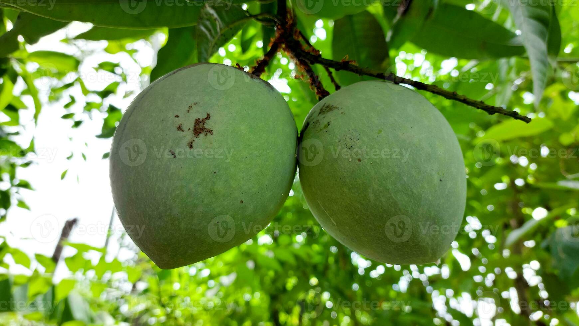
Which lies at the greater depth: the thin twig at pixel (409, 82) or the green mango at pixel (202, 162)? The thin twig.
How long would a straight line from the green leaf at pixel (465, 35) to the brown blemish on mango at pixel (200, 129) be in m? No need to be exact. 0.21 meters.
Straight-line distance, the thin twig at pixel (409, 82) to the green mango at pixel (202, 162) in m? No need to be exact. 0.12 meters.
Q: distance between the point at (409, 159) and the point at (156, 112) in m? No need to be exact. 0.12 meters.
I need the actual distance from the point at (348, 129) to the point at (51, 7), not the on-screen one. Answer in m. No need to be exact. 0.16 meters.
